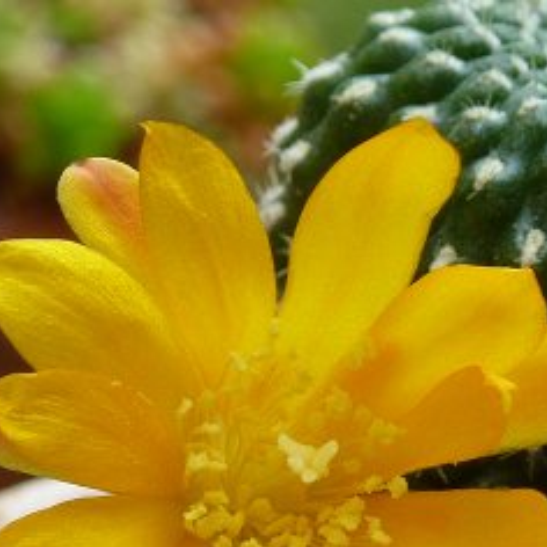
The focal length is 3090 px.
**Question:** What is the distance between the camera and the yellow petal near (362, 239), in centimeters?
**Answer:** The yellow petal near (362, 239) is at a depth of 18.7 centimeters.

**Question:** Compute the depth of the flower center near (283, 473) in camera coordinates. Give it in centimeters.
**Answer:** From where the picture was taken, the flower center near (283, 473) is about 18.6 centimeters away.

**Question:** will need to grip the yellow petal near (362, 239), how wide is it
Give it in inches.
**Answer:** A grasp on the yellow petal near (362, 239) requires a jaw opening of about 0.3 inches.

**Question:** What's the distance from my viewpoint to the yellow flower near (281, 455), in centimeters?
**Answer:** In this image, the depth of the yellow flower near (281, 455) is roughly 18.6 centimeters.

